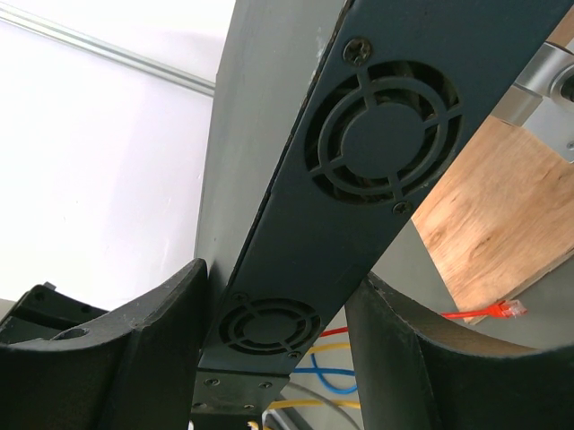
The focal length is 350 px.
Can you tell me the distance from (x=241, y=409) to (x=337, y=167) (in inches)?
5.43

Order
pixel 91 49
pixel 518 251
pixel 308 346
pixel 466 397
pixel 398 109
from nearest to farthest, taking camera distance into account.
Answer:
pixel 466 397 < pixel 398 109 < pixel 308 346 < pixel 518 251 < pixel 91 49

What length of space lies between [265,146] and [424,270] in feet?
1.332

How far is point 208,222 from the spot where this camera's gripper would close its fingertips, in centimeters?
6.2

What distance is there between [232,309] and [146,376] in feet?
0.148

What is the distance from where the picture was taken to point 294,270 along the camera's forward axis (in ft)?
0.354

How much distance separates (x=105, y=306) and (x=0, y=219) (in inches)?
11.88

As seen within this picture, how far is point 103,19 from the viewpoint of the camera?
767 millimetres

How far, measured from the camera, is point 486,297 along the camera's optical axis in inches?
13.85

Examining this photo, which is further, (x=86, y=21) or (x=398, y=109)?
(x=86, y=21)

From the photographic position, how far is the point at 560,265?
1.003 feet

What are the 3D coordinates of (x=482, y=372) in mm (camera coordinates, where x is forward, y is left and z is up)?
(47, -27, -21)

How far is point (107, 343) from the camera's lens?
6.4cm

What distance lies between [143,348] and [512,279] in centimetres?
35.8

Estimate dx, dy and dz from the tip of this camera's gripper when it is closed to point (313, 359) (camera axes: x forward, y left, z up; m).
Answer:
(0.477, -0.051, -0.233)

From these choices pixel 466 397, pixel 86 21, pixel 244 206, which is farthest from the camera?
pixel 86 21

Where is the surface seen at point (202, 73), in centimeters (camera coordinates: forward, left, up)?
(90.5, 21.9, 37.5)

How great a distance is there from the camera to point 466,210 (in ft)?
1.314

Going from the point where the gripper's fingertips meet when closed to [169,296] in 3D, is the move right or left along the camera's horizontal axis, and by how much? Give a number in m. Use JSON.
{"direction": "left", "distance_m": 0.030}

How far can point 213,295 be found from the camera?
0.126 m

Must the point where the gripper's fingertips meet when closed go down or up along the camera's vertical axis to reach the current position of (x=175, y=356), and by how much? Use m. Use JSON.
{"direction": "down", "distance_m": 0.017}

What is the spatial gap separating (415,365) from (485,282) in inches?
13.46

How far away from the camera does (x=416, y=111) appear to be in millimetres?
78

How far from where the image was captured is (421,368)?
0.212 ft

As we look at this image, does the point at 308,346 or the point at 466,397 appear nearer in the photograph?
the point at 466,397

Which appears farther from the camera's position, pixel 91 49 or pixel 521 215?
pixel 91 49

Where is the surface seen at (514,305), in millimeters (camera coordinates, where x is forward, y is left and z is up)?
(294, -192, -74)
